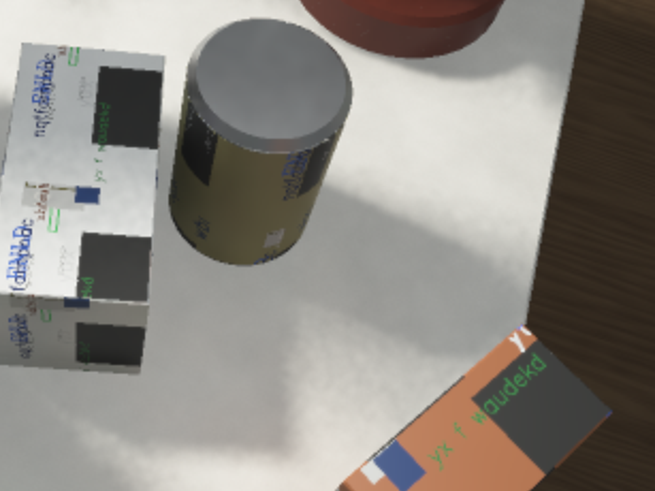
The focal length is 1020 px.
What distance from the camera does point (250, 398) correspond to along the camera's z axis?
0.490 meters

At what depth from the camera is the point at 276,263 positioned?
52.9 cm

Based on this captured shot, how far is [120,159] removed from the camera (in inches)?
17.62

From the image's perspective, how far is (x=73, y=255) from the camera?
16.53 inches

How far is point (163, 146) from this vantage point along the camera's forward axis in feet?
1.803

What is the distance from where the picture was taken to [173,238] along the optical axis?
523 mm

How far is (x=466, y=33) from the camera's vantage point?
607mm

